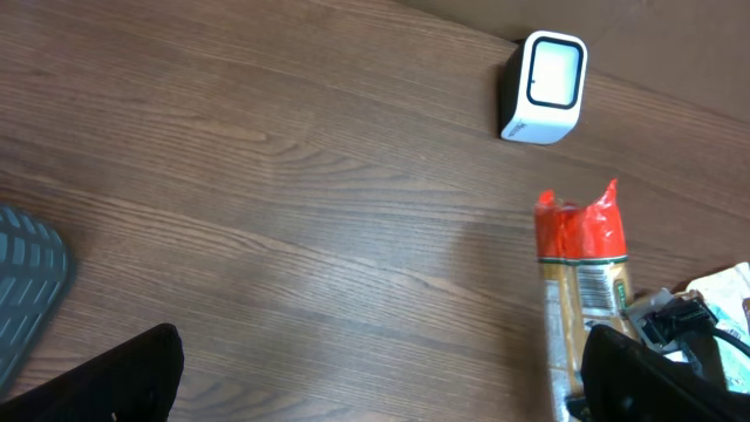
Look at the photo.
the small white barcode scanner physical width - 11 cm
